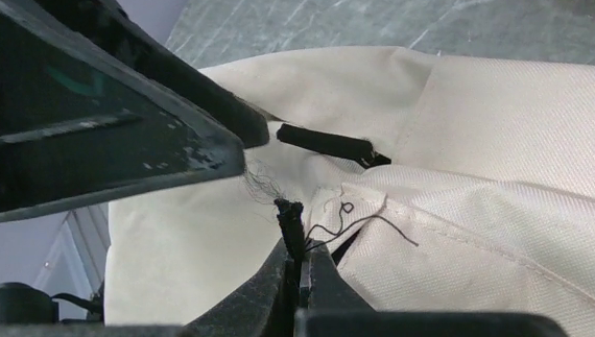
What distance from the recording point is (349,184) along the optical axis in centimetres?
20.3

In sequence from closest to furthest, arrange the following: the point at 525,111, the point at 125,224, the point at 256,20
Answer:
the point at 525,111
the point at 125,224
the point at 256,20

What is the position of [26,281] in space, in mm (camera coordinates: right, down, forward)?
(-393, 165, 667)

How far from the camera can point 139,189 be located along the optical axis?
0.147m

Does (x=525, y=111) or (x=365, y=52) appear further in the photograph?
(x=365, y=52)

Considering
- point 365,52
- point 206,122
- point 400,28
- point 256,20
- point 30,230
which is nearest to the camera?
point 206,122

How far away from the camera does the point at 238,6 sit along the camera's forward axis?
0.499 meters

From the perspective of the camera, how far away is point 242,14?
48.9 cm

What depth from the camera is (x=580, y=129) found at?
0.156 meters

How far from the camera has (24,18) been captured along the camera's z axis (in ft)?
0.418

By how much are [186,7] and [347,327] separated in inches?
24.31

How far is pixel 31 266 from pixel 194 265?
0.521m

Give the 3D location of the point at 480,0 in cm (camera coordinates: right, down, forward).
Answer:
(11.7, -10.7, 28.7)

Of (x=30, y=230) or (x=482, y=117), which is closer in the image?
(x=482, y=117)

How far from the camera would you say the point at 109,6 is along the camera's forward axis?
0.187m

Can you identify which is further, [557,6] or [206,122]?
[557,6]

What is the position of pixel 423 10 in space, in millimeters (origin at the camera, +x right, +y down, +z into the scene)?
(88, -109, 317)

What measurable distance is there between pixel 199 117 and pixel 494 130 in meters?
0.118

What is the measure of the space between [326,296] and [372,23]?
0.297 metres

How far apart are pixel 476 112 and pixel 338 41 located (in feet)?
0.648

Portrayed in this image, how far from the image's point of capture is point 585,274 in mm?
130

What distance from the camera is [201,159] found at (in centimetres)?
14.5

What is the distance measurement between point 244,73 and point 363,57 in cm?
6.7
